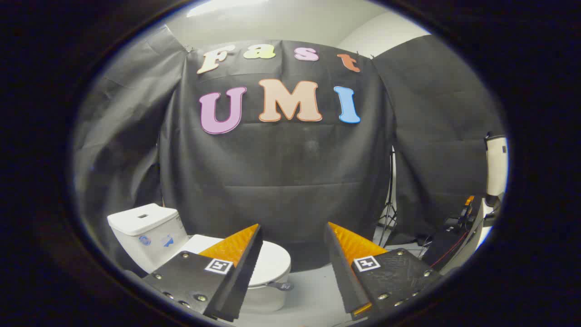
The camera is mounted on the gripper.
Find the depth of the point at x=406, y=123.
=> About 79 cm
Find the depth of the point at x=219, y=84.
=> About 71 cm
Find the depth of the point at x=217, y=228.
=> About 71 cm
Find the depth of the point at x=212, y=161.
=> About 72 cm
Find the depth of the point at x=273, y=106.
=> About 76 cm
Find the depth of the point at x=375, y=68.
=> About 89 cm
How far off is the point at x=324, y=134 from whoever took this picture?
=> About 81 cm
